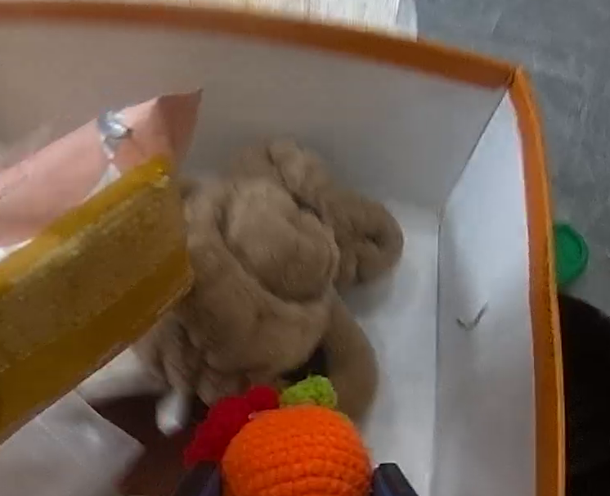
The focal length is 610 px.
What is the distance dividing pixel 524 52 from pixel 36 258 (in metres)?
1.104

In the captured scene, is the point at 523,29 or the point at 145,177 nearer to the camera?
the point at 145,177

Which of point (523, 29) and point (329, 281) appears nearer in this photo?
point (329, 281)

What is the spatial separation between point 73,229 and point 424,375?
197 millimetres

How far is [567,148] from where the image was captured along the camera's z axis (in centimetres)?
94.4

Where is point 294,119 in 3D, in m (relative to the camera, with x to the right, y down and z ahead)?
(-0.004, -0.056, 0.261)

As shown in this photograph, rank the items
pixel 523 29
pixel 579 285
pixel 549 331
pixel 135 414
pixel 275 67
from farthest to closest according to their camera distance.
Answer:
pixel 523 29
pixel 579 285
pixel 275 67
pixel 135 414
pixel 549 331

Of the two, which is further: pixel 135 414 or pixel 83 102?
pixel 83 102

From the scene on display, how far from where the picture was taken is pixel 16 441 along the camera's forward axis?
19.0 centimetres

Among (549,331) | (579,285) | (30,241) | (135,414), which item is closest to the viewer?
(30,241)

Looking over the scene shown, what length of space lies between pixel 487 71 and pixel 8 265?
189 millimetres

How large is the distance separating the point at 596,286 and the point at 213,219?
762 mm

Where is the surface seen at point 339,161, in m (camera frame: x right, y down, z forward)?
(0.016, -0.040, 0.283)

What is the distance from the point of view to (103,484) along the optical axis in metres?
0.186

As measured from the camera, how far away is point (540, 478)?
164 mm

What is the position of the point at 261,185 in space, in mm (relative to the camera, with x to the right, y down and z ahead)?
(-17, -24, 236)

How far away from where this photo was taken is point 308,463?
0.421 ft

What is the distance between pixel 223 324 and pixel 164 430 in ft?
0.142

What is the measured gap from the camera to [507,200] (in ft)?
0.748

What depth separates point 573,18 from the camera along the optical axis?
113.8 centimetres

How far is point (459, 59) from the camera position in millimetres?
226

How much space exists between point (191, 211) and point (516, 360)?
0.411 ft

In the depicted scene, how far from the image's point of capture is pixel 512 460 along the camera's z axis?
0.184 m
